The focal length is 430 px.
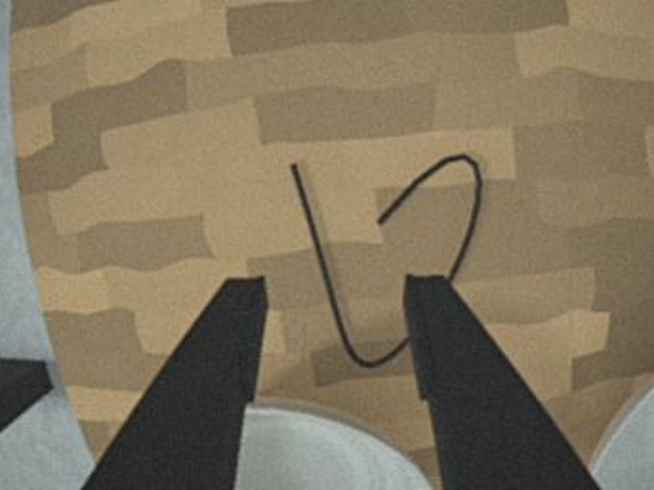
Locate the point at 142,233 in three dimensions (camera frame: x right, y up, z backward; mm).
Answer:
(-105, 6, -230)

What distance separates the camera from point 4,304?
4.260 feet

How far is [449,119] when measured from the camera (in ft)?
0.68

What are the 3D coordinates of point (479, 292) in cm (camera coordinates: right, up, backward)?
(8.3, -2.6, -22.4)

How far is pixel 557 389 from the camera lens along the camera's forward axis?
23.3 cm

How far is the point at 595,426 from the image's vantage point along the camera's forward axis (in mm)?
237

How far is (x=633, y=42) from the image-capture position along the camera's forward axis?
0.19 meters

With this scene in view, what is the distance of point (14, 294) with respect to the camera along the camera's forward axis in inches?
50.63

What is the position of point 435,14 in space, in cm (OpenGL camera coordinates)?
(5.6, 12.0, -19.7)

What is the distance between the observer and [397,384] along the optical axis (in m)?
0.24

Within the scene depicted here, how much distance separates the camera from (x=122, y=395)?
253 millimetres

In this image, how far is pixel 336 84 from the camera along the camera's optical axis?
8.19 inches

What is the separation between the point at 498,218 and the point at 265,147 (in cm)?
12.7
